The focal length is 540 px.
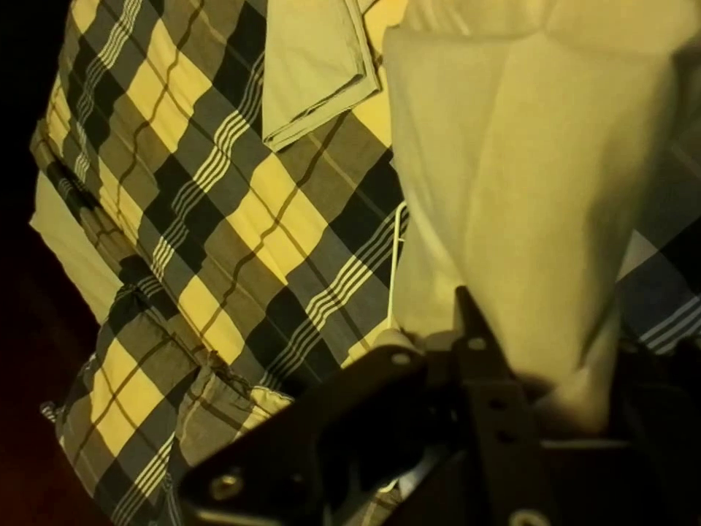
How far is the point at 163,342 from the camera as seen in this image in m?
1.055

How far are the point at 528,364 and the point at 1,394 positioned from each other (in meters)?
1.357

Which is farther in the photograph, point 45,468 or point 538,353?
point 45,468

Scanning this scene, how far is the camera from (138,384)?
103.7 centimetres

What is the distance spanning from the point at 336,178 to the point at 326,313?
0.206 meters

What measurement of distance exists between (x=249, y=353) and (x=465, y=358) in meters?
0.853

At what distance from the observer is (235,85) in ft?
2.787

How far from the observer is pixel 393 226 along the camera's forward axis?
28.63 inches

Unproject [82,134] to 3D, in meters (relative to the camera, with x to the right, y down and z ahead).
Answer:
(-0.538, -0.258, 1.127)

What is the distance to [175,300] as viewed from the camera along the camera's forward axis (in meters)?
1.050

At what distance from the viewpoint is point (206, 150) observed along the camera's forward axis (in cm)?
91.8

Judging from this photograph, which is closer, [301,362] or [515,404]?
[515,404]

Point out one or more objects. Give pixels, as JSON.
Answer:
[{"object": "cloth", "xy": [532, 167]}]

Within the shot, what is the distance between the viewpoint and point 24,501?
1.098 meters

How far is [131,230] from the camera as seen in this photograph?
3.536 feet

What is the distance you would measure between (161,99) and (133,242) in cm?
30.3

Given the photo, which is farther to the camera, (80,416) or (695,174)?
(80,416)

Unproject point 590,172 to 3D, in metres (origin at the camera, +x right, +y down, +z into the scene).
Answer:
(0.055, -0.021, 0.119)
